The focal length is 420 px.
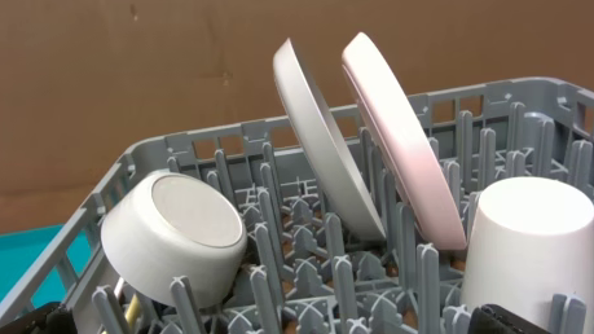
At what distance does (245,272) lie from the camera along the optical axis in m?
0.356

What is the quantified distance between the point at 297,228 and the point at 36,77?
0.465 metres

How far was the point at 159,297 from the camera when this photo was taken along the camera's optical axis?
0.954 ft

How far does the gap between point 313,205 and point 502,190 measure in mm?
240

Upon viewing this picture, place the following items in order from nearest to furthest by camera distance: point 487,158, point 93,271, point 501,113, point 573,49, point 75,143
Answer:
point 93,271 < point 487,158 < point 501,113 < point 573,49 < point 75,143

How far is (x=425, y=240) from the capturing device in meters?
0.300

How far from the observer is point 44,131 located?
632 mm

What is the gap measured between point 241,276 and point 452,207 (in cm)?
17.9

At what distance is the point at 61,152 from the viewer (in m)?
0.645

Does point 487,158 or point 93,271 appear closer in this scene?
point 93,271

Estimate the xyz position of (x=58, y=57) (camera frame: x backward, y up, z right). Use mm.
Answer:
(-585, 158, -344)

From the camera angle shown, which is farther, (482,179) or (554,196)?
(482,179)

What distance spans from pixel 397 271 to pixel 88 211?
269 mm

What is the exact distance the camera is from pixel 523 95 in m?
0.477

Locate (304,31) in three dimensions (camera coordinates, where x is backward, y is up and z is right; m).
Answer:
(-0.561, 0.179, 0.009)

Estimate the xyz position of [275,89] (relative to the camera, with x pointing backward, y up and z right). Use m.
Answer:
(-0.593, 0.108, -0.032)

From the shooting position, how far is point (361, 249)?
13.49 inches

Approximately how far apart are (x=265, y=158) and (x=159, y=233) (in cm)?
22.2

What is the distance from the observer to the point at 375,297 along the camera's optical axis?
0.311 metres

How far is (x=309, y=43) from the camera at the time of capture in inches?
22.30

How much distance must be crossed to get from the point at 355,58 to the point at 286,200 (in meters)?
0.228

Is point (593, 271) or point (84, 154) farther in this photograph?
point (84, 154)

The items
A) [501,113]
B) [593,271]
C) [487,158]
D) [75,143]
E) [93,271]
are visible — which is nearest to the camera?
[593,271]
